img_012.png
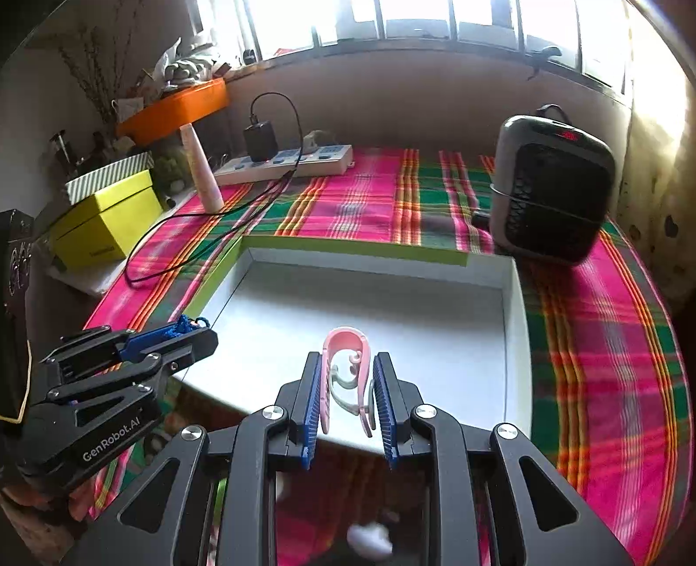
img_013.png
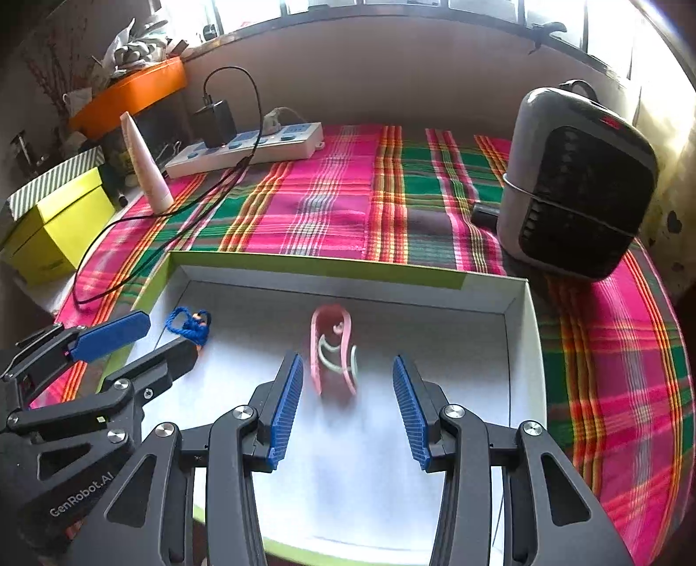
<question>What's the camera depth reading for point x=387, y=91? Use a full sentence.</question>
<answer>From where the picture was taken, point x=387, y=91 is about 37.5 centimetres away.</answer>
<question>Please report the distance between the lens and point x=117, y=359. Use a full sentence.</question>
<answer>The estimated depth of point x=117, y=359 from the camera is 12.4 centimetres.</answer>
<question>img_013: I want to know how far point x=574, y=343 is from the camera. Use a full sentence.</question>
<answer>The distance between the lens and point x=574, y=343 is 13.3 centimetres.</answer>
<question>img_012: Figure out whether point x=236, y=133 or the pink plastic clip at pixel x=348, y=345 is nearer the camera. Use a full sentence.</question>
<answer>When the pink plastic clip at pixel x=348, y=345 and point x=236, y=133 are compared by distance to the camera, the closer is the pink plastic clip at pixel x=348, y=345.</answer>
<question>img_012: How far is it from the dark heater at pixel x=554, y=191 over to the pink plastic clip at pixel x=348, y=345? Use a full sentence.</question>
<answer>A string stretched from the dark heater at pixel x=554, y=191 to the pink plastic clip at pixel x=348, y=345 would measure 20.2 centimetres.</answer>
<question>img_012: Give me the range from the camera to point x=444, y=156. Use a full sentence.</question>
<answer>Along the camera's viewing axis, point x=444, y=156 is 41.0 centimetres out.</answer>
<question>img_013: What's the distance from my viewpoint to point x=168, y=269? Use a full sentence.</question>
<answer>The z-distance from the camera to point x=168, y=269 is 17.0 centimetres.</answer>
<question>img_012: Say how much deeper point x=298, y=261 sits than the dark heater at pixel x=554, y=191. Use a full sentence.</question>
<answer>Relative to the camera, point x=298, y=261 is deeper than the dark heater at pixel x=554, y=191 by 8.5 centimetres.</answer>
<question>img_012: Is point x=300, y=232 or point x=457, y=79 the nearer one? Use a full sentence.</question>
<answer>Looking at point x=300, y=232 and point x=457, y=79, the camera sits closer to point x=300, y=232.</answer>
